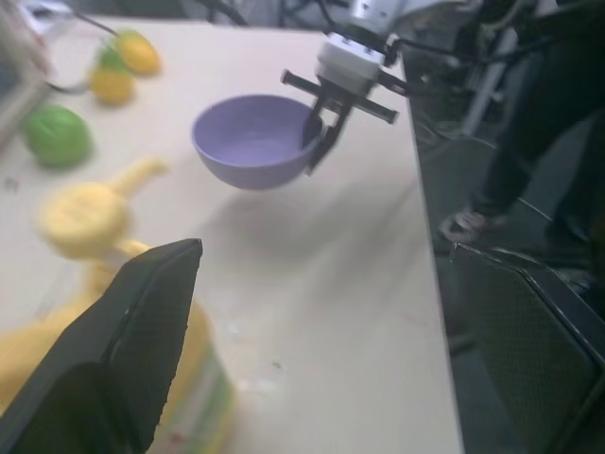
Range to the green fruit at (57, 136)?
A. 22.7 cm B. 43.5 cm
B

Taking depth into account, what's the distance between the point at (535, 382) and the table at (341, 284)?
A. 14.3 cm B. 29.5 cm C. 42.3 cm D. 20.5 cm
B

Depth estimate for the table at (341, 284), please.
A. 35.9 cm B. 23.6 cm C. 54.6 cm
A

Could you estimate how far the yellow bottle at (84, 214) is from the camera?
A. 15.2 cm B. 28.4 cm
A

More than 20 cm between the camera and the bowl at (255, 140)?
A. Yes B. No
A

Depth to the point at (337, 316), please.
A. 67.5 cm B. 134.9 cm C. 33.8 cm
C

